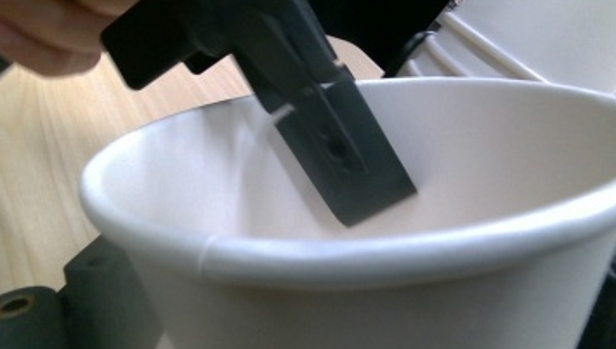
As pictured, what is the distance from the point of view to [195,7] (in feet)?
0.214

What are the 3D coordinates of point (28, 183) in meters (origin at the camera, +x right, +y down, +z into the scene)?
(-0.127, 0.004, 0.170)

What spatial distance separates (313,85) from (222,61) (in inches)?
12.19

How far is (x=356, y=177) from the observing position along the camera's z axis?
98 mm

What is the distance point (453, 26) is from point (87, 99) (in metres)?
0.210

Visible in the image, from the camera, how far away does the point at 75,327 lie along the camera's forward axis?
0.067 meters

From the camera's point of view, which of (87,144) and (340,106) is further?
(87,144)

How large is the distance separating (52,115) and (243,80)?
0.177m

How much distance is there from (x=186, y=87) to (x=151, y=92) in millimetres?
34

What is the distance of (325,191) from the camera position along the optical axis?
98 mm

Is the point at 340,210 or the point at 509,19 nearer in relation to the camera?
the point at 340,210

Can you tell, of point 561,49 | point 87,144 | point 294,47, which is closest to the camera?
point 294,47

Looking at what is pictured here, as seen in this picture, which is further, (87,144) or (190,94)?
(190,94)

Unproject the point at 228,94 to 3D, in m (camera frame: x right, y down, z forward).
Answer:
(-0.068, -0.067, 0.321)

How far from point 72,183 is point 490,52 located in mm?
199

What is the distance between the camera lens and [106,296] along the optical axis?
66 millimetres

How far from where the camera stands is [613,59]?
14.4cm

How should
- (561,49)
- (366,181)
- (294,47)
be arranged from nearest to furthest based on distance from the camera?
1. (294,47)
2. (366,181)
3. (561,49)

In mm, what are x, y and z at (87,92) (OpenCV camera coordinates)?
(-137, -51, 234)

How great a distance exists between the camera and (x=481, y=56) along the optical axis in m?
0.162

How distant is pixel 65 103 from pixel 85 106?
0.035 ft

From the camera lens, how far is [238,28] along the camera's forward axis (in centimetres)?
6.6

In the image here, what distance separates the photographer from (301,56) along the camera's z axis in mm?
74
